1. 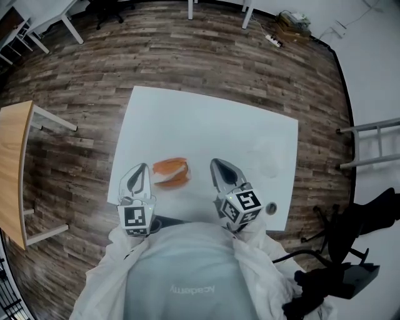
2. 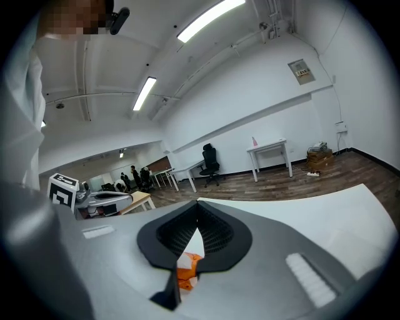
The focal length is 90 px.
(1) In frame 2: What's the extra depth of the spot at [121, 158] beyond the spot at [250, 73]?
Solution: 3.24 meters
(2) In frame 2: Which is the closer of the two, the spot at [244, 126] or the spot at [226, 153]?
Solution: The spot at [244, 126]
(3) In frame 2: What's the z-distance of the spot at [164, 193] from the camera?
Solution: 3.10 meters
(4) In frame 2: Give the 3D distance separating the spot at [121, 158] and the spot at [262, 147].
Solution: 6.61 meters
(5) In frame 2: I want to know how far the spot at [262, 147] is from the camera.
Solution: 1.48 meters
